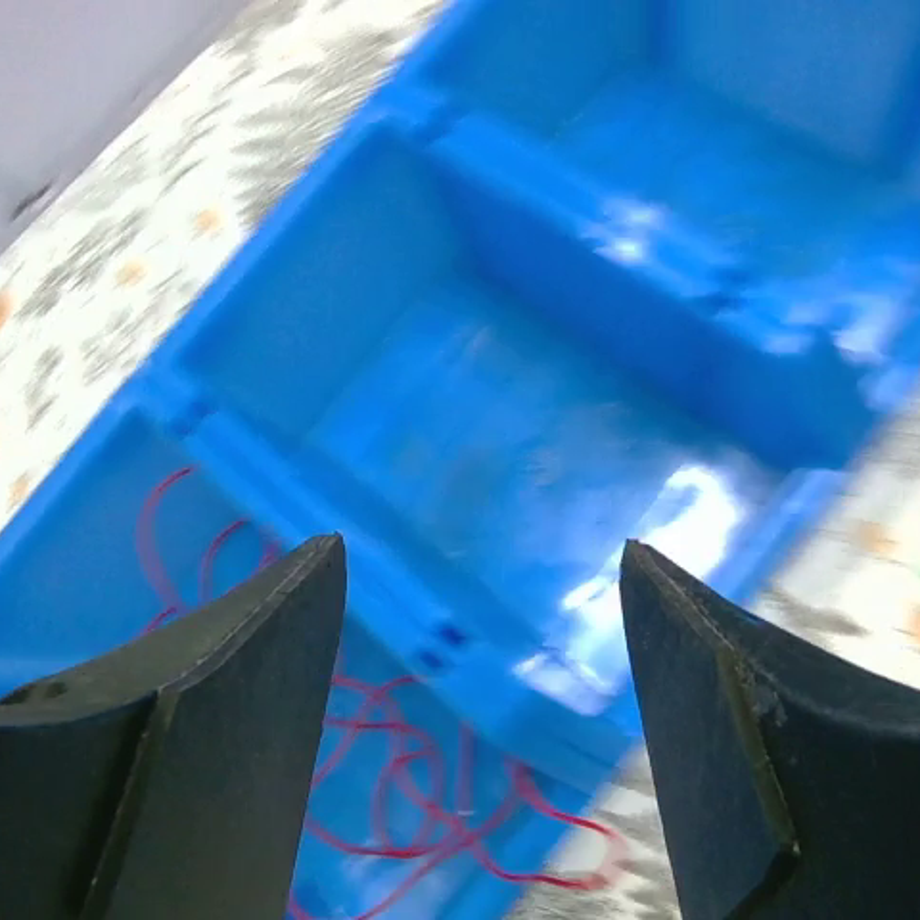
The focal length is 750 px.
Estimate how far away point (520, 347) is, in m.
0.382
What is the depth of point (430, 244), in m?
0.367
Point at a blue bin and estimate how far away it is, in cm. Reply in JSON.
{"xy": [612, 278], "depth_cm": 30.4}
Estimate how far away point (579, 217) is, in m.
0.280
